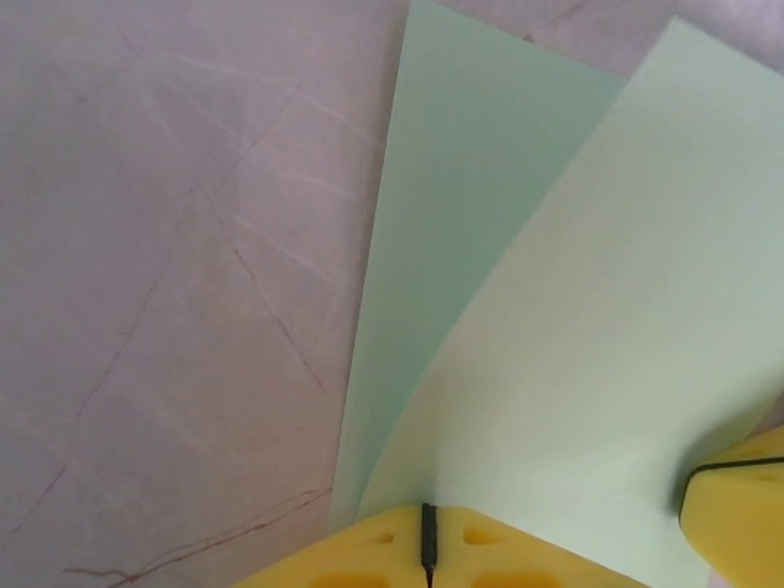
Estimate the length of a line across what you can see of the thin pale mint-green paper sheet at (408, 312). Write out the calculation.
Real span ≈ 7.4 cm
Endpoints: (331, 507), (518, 40)
Span in pixels = √((518 − 331)² + (507 − 40)²) = 503 px
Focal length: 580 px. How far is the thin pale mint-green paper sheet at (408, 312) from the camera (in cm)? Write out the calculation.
Depth = focal length × real span ÷ span in pixels = 580 × 7.4 ÷ 503 = 8.5 cm
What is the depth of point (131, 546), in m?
0.073
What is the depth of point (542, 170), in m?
0.090
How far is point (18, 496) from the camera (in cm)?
6.6
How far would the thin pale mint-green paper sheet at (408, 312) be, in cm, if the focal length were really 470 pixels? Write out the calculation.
Depth = focal length × real span ÷ span in pixels = 470 × 7.4 ÷ 503 = 6.9 cm
